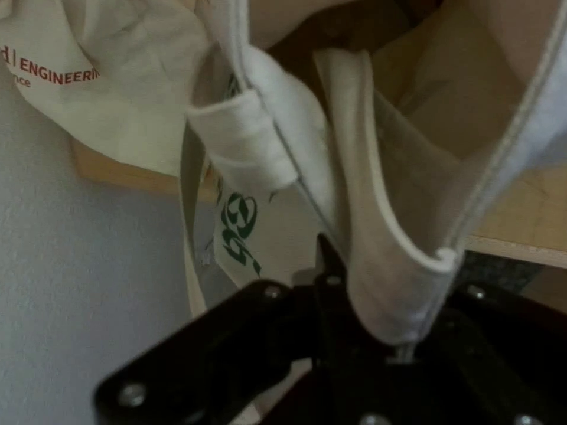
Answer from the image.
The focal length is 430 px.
> The point at (139, 171) vs the point at (168, 310), which is nearer the lens?
The point at (139, 171).
> The point at (380, 316) vs the point at (42, 376), which is nearer the lens?
The point at (380, 316).
> The point at (53, 288) vs the point at (85, 80), which is nearer the lens?
The point at (85, 80).
> Could you estimate how far the point at (31, 326) is from the camera (millimeters)?
538 millimetres.
> Judging from the image, how far is the point at (380, 316) from the point at (85, 80) (millimeters)?
389 millimetres.
> The point at (31, 326) from the point at (42, 376), distance (millimeters)?
82 millimetres.
> Say how far the point at (168, 310) is from the point at (139, 171). Answer in millimeters.
435 millimetres.
